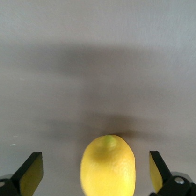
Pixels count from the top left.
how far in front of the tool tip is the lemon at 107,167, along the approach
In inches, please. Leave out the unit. 0.5
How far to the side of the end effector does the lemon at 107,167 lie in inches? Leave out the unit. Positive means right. 0.4
